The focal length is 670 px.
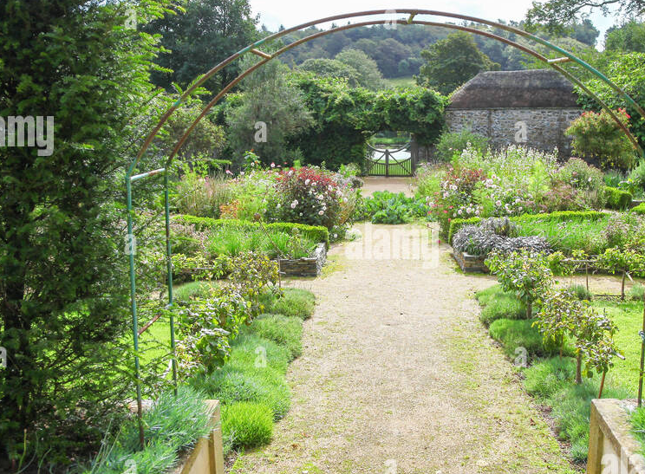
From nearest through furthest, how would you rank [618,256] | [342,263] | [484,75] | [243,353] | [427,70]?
[243,353] → [618,256] → [342,263] → [484,75] → [427,70]

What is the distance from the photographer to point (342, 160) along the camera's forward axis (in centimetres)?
2688

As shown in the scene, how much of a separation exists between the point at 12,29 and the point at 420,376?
16.4ft

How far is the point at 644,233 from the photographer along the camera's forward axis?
32.7ft

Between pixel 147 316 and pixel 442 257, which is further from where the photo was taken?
pixel 442 257

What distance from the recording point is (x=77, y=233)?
13.1 feet

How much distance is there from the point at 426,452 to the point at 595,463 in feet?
4.92

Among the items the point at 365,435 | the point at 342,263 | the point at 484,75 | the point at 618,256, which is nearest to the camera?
the point at 365,435

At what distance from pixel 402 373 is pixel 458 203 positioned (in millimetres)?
8164

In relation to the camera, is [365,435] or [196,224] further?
[196,224]

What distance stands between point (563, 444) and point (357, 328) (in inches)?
150

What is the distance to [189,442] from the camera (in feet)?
13.8

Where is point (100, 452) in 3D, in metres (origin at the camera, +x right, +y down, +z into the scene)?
(-1.23, 1.21, 3.82)

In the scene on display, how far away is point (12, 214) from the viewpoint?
4.00 m

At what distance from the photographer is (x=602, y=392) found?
5.78m

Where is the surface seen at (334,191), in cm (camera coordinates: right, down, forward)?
(28, -97, 1452)

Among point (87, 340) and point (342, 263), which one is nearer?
point (87, 340)

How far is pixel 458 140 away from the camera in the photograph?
79.0ft

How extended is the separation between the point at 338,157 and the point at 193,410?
74.8 ft

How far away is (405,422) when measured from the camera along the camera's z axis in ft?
19.9

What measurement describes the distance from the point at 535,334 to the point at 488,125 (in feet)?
71.8

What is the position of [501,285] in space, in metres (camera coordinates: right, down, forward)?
(2.58, 0.70, 9.48)

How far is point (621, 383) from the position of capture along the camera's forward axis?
243 inches
